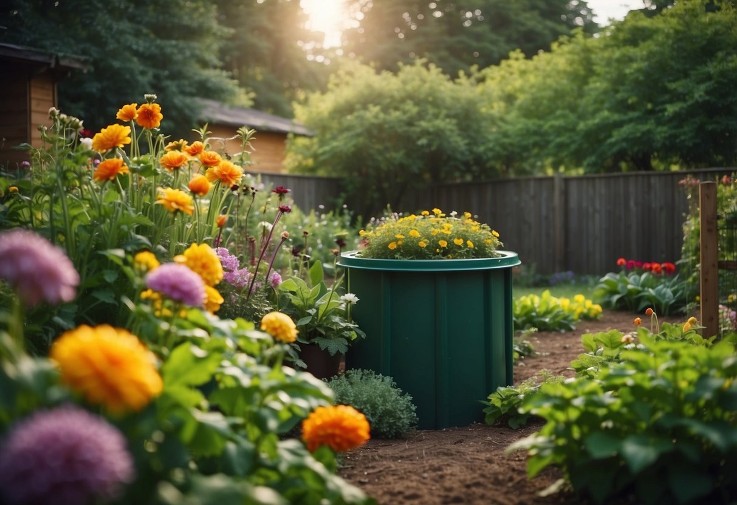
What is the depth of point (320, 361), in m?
3.502
